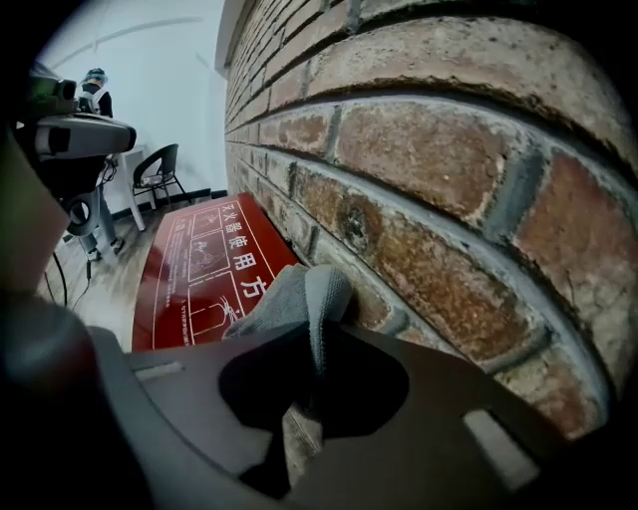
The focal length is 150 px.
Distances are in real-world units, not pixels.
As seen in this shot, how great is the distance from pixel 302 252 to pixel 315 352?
0.130 m

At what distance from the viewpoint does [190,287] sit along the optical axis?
121 mm

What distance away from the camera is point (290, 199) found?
0.648 ft

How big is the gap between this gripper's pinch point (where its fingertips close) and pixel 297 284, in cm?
3.2

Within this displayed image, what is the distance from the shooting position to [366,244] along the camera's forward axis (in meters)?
0.108

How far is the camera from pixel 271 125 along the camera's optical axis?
193mm

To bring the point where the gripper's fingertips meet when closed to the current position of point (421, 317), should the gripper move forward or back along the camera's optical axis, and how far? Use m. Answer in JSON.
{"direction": "back", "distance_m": 0.025}

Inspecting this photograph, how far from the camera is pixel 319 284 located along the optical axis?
107 millimetres

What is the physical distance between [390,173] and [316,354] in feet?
0.406

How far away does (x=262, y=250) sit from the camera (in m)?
0.172

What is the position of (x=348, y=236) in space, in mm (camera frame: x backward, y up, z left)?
(-122, 11, -25)

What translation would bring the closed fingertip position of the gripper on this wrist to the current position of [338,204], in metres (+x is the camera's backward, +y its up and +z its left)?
(-0.015, 0.091, -0.024)

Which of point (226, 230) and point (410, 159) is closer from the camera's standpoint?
point (410, 159)

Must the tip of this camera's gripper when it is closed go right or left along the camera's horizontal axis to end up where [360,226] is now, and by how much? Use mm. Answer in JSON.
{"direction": "right", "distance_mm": 38}

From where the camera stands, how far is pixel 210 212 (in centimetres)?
23.4

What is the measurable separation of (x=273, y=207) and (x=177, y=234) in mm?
165

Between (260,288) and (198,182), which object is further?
(198,182)

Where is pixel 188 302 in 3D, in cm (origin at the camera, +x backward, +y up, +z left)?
(-11.0, -4.8, 11.9)

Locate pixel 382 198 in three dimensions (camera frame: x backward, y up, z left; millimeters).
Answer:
(-87, 32, -40)

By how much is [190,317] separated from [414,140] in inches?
7.86

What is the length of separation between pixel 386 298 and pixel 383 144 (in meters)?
0.103

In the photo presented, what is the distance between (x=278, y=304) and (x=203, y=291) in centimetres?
7.7

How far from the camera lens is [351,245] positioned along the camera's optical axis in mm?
121

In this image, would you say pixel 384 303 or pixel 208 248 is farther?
pixel 208 248

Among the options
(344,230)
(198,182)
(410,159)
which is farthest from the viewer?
(198,182)

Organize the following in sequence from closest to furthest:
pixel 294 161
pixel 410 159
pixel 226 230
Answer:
1. pixel 410 159
2. pixel 294 161
3. pixel 226 230

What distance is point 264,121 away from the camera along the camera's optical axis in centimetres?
21.4
